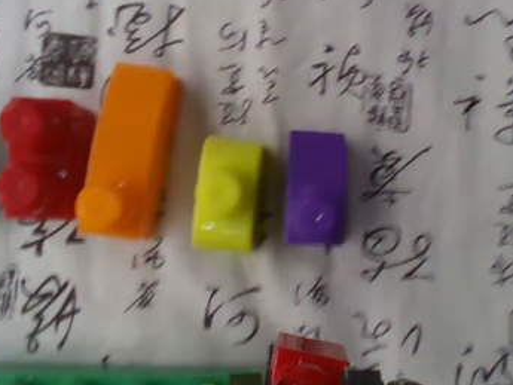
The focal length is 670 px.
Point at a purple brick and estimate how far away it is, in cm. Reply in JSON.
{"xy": [317, 188], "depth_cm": 34.4}
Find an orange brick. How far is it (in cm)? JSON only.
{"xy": [122, 193], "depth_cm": 32.7}
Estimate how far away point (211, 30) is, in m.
0.385
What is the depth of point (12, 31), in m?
0.382
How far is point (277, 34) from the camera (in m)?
0.384
